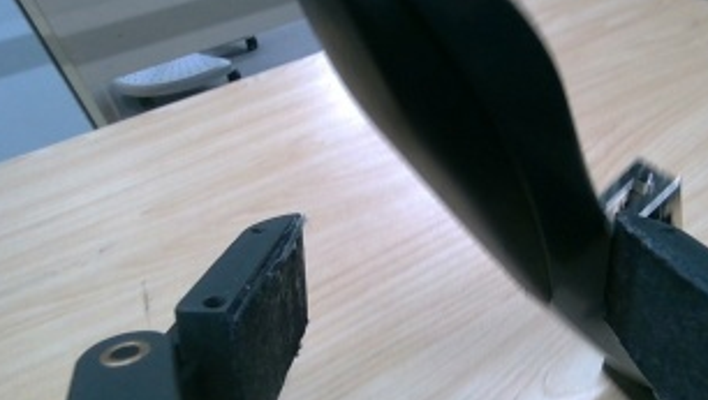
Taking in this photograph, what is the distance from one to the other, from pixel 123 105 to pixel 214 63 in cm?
36.8

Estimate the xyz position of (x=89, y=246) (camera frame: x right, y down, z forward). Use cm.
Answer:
(-19.4, 3.5, 39.0)

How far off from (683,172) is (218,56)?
214.1 centimetres

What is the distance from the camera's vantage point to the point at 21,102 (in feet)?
4.239

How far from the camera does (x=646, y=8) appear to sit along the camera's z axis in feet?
1.821

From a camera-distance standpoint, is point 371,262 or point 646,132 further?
point 646,132

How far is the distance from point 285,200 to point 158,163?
148mm

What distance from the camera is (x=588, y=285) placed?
8.9cm

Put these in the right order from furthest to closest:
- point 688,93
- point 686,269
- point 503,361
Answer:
point 688,93
point 503,361
point 686,269

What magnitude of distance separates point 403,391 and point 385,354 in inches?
0.97

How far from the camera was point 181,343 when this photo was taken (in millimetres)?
71

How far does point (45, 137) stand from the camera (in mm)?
1356

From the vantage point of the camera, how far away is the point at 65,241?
0.401 meters

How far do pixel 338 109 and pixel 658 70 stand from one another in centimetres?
30.1

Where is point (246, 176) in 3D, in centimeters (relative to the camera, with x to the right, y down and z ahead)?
(-8.7, -1.9, 42.6)

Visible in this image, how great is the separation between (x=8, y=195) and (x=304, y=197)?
0.275 m

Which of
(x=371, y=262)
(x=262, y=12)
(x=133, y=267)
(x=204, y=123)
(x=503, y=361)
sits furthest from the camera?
(x=262, y=12)

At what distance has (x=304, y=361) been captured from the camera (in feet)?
0.900

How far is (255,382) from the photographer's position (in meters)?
0.077

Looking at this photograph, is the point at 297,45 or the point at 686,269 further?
the point at 297,45

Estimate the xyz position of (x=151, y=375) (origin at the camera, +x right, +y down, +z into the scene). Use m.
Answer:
(-0.025, 0.022, 0.063)

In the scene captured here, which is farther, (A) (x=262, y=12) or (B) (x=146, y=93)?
(B) (x=146, y=93)

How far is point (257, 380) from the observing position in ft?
0.256
